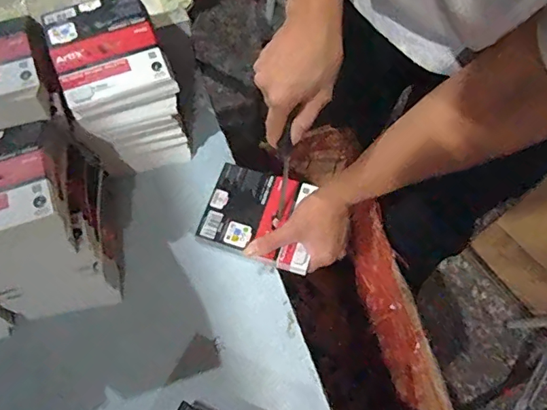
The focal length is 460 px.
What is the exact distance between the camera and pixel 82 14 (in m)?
0.48

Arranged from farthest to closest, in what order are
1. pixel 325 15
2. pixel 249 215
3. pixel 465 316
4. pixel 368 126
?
pixel 465 316 > pixel 368 126 > pixel 249 215 > pixel 325 15

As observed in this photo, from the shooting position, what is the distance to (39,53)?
45.2 cm

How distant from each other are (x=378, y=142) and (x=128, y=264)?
0.960 ft

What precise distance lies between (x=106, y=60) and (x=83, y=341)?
0.927ft

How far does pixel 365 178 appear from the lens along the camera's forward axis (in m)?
0.45

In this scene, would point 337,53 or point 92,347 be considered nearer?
point 337,53

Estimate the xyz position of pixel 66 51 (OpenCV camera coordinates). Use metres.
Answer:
(-0.202, -0.149, 0.454)

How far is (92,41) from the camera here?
456 millimetres

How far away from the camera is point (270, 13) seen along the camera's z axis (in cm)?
104.8

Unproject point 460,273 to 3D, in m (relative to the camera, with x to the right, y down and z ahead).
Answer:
(0.473, 0.174, 1.178)

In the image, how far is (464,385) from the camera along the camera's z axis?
104.7cm

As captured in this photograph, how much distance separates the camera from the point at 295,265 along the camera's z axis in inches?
19.90

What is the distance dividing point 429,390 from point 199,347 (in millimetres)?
298

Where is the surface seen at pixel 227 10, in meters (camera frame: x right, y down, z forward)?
(-0.149, -0.622, 1.508)

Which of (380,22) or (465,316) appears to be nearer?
(380,22)

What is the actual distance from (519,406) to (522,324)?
9.53 inches

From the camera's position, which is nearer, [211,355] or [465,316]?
[211,355]

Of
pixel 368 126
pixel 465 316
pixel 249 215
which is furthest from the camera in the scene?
pixel 465 316

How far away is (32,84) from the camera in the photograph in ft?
1.44

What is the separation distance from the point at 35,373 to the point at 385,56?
61.1cm

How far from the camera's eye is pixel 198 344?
1.580 feet

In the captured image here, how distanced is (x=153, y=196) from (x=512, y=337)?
0.92 m
